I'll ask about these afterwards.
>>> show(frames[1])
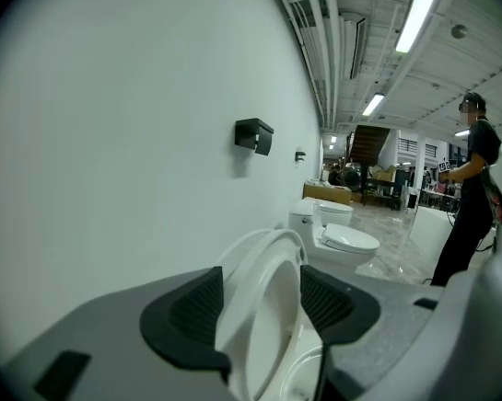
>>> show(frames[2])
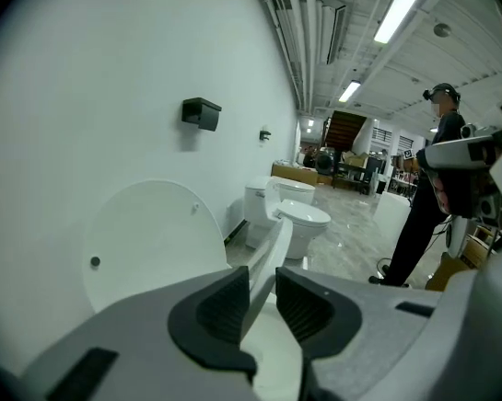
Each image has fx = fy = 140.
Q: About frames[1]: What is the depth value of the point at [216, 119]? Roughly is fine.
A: The point at [216, 119] is at a depth of 0.4 meters.
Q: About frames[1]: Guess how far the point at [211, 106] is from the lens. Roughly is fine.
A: The estimated depth of the point at [211, 106] from the camera is 0.4 meters.
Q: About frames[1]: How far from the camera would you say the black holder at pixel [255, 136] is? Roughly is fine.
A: The black holder at pixel [255, 136] appears at a camera distance of 0.5 meters.
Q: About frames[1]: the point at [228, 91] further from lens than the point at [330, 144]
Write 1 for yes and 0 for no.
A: 0
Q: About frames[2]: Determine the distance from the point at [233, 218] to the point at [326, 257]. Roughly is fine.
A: Between the point at [233, 218] and the point at [326, 257], the distance is 1.0 meters.
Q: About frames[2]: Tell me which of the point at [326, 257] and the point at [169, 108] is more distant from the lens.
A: As for the point at [326, 257] and the point at [169, 108], the farther away is the point at [326, 257].
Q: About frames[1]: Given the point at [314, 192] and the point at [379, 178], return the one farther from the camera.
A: Checking the point at [314, 192] against the point at [379, 178], the farther from the camera turns out to be the point at [379, 178].
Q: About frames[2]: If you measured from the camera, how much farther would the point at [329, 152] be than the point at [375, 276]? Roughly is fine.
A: Seen from the camera, the point at [329, 152] lies further off than the point at [375, 276] by about 3.0 meters.
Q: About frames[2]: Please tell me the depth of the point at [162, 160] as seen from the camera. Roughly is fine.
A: The picture puts the point at [162, 160] at a depth of 0.5 meters.
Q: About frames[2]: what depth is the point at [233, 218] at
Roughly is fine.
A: The point at [233, 218] sits 1.3 meters from the camera.
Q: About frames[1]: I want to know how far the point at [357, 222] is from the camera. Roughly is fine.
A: The point at [357, 222] is at a depth of 2.1 meters.
